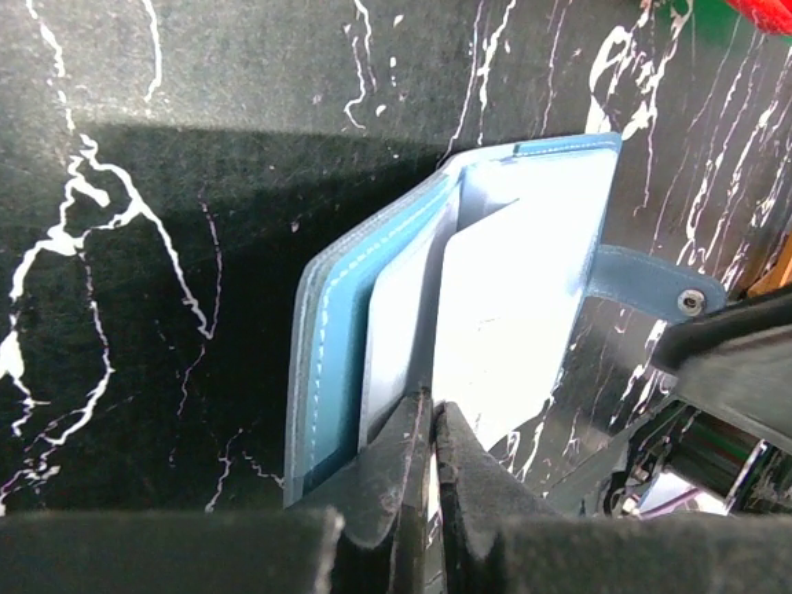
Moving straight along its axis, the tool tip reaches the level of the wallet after 12 millimetres.
